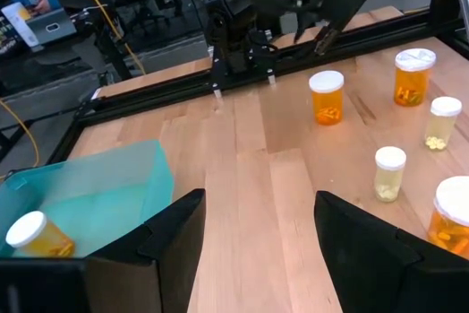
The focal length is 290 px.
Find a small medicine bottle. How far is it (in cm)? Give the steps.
Pixel: (416, 58)
Edges: (414, 105), (416, 49)
Span in the image = √((416 - 414)² + (105 - 49)²) = 56 px
Real span ≈ 7.5 cm
Distance from the camera = focal length · real span / span in the image = 290 · 7.5 / 56 = 38.8 cm
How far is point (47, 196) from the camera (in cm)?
46.6
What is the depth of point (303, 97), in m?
0.492
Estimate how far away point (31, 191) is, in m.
0.456
